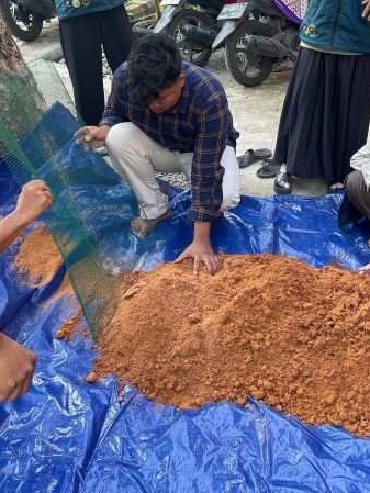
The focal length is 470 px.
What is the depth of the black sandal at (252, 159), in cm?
314.5
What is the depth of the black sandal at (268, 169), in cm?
296.3
